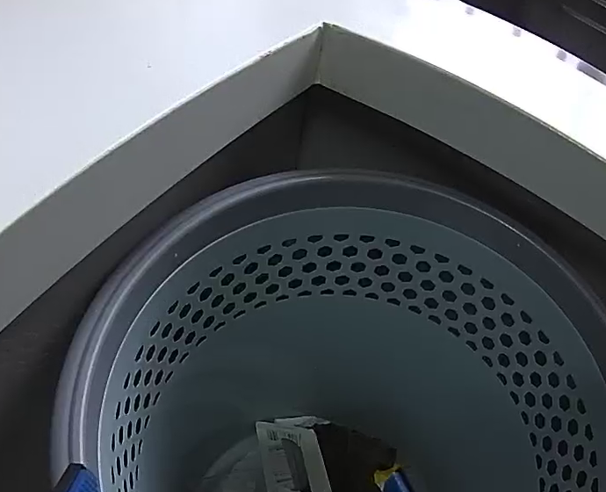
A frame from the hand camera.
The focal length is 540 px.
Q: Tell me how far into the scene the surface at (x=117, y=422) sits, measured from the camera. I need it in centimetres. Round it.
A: Depth: 21 centimetres.
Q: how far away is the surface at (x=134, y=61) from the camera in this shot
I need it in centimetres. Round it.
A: Its depth is about 21 centimetres.
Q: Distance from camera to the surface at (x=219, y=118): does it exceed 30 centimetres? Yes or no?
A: No
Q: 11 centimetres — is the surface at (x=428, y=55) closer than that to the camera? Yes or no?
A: No
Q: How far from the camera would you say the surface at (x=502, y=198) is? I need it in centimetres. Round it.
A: That's 27 centimetres.
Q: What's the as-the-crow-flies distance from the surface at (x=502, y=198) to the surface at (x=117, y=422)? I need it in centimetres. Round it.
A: Approximately 21 centimetres.
